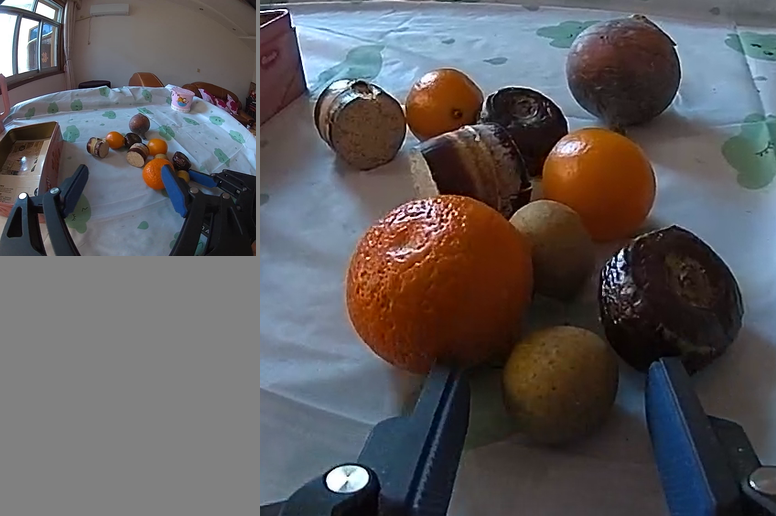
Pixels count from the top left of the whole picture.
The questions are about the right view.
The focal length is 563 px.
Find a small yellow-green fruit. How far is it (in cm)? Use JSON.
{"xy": [560, 384], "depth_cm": 11.1}
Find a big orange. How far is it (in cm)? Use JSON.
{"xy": [441, 283], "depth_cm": 11.6}
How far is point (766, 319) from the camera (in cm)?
14.8
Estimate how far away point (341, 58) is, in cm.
32.7
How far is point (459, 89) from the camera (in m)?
0.216
